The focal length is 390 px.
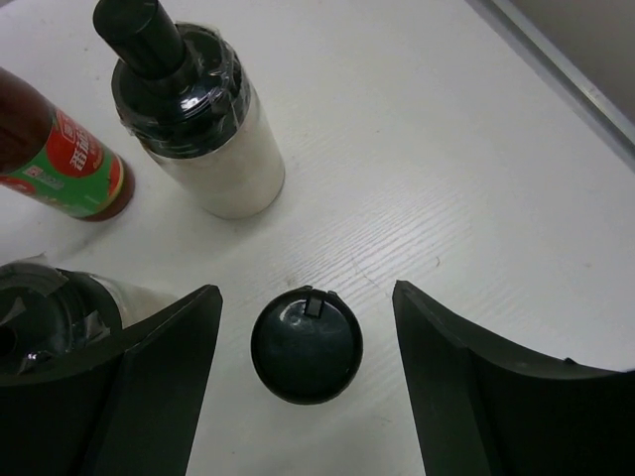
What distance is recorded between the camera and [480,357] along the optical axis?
76 mm

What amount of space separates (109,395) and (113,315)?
0.100 meters

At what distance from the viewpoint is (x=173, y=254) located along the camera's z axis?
10.35 inches

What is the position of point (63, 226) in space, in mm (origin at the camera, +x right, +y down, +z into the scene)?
(-182, -11, 275)

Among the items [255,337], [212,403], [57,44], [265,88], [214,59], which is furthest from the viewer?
[57,44]

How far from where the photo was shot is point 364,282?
0.248 meters

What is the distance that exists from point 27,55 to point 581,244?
44.1cm

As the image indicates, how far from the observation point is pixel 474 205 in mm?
255

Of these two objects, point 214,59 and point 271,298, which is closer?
point 214,59

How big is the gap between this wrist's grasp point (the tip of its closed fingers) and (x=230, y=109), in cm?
8.6

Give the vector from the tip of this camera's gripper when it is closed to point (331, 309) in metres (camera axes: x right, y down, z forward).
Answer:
(0.009, 0.005, -0.010)

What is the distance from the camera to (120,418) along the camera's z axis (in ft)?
0.248

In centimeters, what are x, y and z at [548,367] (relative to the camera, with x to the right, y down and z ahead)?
(4.0, 2.2, 6.8)

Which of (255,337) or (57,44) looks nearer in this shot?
(255,337)

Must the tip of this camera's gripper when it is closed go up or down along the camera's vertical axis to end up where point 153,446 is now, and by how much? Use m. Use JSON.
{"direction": "down", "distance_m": 0.028}

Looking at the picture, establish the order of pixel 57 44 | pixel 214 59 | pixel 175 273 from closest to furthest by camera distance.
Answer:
pixel 214 59, pixel 175 273, pixel 57 44

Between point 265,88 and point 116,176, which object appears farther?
point 265,88

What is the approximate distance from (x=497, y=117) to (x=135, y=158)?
260 mm

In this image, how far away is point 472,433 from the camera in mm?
72

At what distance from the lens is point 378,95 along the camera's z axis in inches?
11.07

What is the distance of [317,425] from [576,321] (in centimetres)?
16.7

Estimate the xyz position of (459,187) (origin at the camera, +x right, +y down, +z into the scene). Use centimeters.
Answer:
(9.3, -3.6, 25.9)

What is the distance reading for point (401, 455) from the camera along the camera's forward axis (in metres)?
0.221

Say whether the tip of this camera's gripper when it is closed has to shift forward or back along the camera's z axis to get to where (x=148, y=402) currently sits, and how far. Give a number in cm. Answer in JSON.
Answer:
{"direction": "back", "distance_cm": 6.2}

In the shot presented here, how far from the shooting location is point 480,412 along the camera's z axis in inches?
2.69

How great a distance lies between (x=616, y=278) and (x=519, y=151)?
0.099 meters

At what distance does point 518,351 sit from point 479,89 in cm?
24.6
